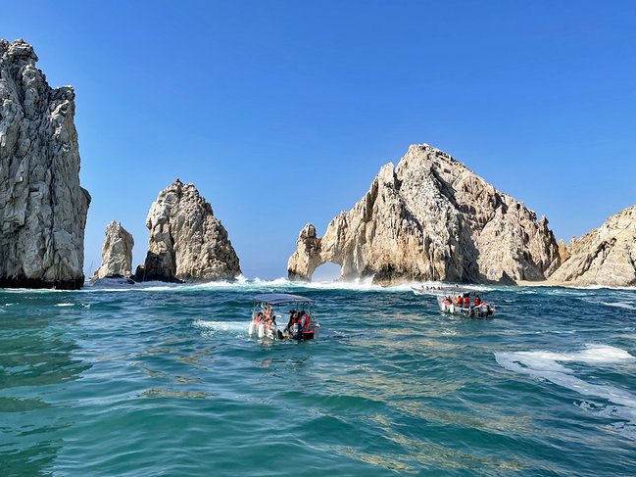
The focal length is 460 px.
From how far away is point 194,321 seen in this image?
34472 mm

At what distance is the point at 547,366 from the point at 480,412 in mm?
8292

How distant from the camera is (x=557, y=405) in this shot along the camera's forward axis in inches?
583

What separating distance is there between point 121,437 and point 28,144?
238ft

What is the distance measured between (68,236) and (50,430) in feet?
212

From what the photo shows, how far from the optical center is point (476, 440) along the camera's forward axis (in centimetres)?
1159

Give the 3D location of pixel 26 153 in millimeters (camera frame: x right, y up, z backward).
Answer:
(-42924, 12564, -69453)

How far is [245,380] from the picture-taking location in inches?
678

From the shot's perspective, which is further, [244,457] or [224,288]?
[224,288]

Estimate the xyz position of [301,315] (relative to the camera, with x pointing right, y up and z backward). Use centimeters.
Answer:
(-97, -456, -2732)

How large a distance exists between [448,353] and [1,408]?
60.6ft

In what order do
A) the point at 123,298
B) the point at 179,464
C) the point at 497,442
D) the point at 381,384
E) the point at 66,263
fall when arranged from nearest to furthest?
the point at 179,464
the point at 497,442
the point at 381,384
the point at 123,298
the point at 66,263

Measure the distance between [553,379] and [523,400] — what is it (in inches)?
146

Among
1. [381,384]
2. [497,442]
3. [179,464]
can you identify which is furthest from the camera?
[381,384]

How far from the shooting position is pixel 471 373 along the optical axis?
18.8 m

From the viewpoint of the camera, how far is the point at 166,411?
42.2 ft

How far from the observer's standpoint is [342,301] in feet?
184

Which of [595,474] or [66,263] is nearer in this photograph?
[595,474]

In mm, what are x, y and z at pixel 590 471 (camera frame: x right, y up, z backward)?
(5866, -5023, -9881)

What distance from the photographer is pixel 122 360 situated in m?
20.1

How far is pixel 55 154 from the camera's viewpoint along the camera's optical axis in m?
72.0

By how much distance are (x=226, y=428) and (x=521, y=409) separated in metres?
8.92
